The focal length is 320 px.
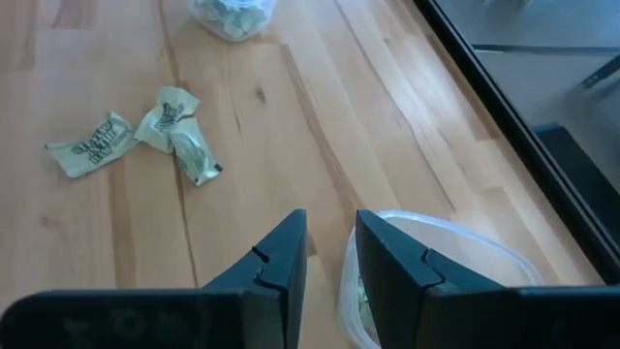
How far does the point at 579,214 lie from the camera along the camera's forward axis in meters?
0.312

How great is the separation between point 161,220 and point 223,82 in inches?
5.43

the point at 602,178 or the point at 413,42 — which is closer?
the point at 413,42

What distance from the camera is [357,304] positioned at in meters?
0.204

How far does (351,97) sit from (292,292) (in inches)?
11.21

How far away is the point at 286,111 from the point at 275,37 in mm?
102

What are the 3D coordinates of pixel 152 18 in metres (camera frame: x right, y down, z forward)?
(-0.149, -0.148, 0.301)

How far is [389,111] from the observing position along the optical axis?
0.332 meters

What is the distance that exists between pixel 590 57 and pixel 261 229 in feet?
11.314

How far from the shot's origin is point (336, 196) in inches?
10.34

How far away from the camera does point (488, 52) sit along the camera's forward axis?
7.079 ft

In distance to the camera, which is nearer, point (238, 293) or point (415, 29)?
point (238, 293)

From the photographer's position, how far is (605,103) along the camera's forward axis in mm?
2254

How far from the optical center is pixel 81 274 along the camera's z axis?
186 mm

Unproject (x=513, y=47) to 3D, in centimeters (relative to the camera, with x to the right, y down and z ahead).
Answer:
(151.4, -91.9, 229.1)

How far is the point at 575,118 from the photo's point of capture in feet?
6.711

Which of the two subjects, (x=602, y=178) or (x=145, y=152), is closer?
(x=145, y=152)
